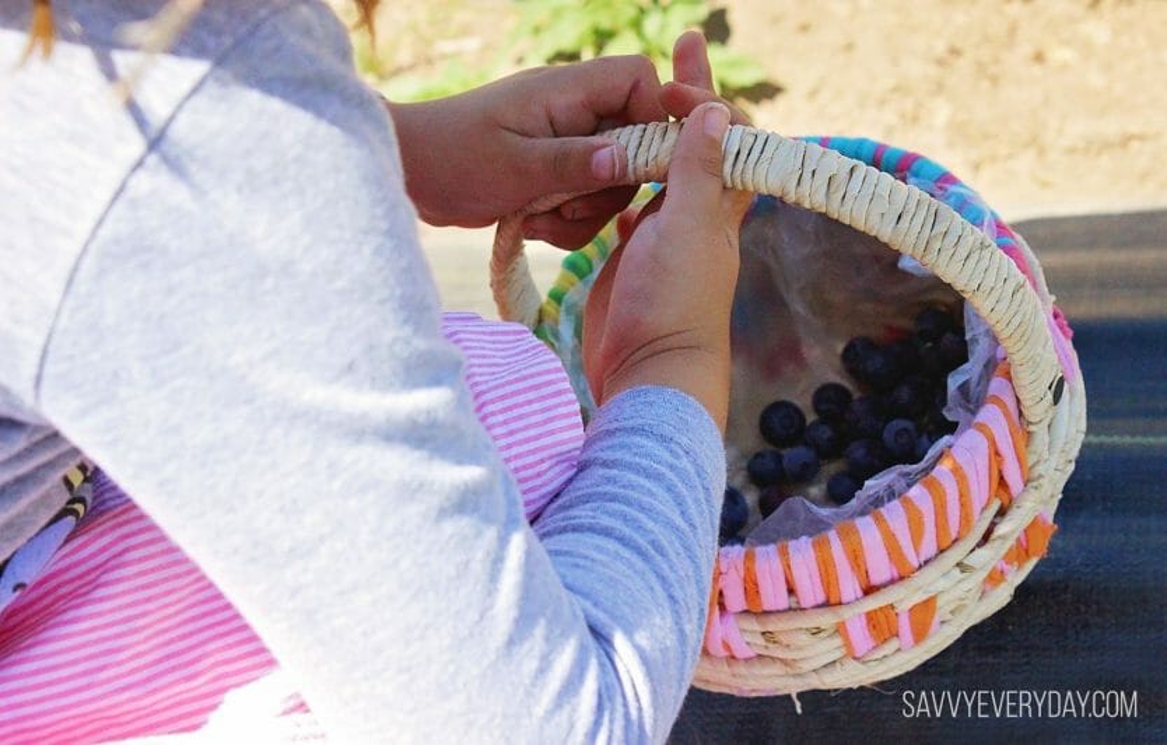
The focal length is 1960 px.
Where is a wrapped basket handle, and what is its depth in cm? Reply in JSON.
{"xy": [855, 210], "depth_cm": 60.7}
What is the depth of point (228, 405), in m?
0.439
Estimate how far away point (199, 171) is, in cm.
43.0
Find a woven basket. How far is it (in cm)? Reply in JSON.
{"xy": [953, 506], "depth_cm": 64.2}
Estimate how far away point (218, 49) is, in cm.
43.4
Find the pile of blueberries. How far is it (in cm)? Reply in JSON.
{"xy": [858, 418], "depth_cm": 81.1}
